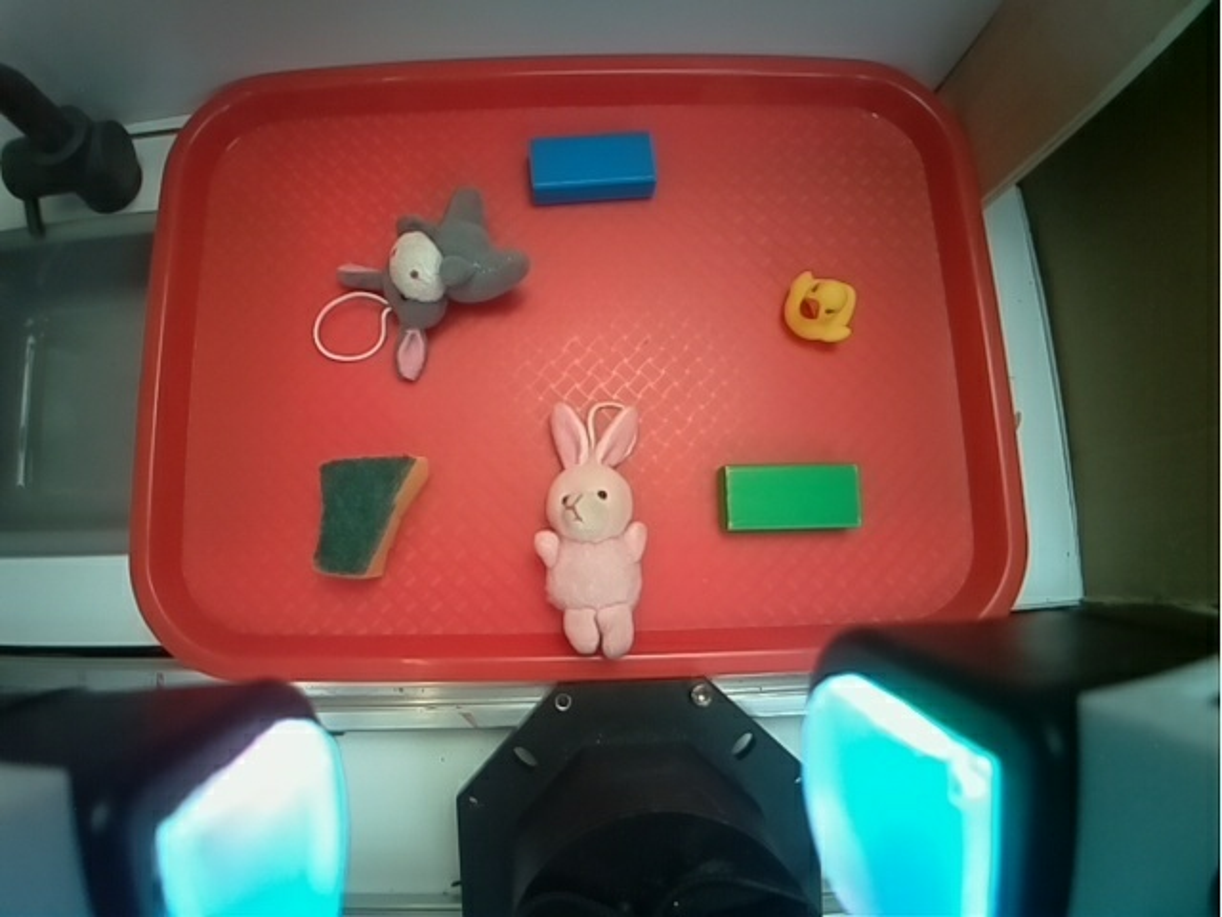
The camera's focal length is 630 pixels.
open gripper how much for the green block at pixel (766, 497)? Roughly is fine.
3 centimetres
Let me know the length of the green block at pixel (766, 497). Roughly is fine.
6 centimetres
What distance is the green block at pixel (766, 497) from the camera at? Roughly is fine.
28 centimetres
